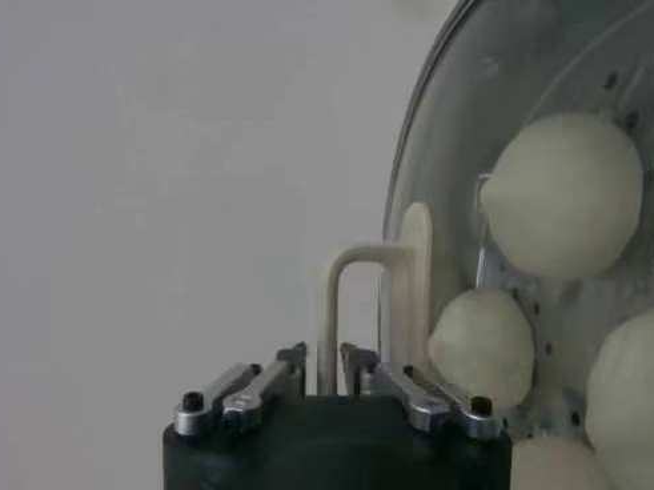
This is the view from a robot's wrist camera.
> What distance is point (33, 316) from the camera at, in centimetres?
44.3 centimetres
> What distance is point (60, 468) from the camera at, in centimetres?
44.2 centimetres
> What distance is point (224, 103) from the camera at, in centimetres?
44.4 centimetres
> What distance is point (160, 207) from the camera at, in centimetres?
45.8 centimetres
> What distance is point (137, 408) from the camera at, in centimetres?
45.0 centimetres
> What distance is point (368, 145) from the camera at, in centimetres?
46.0 centimetres
